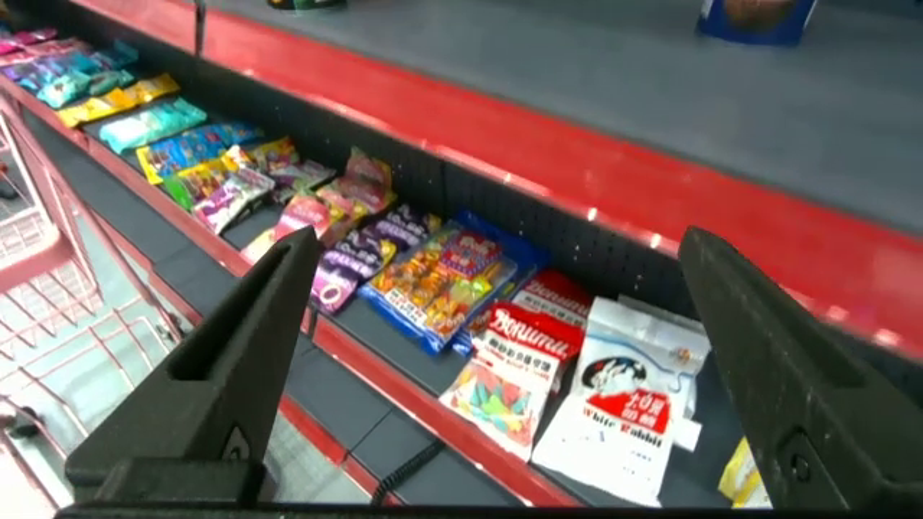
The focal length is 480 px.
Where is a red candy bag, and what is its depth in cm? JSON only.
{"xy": [498, 391], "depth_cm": 57.9}
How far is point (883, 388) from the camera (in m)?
0.077
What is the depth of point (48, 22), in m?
1.656
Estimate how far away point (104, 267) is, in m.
1.462
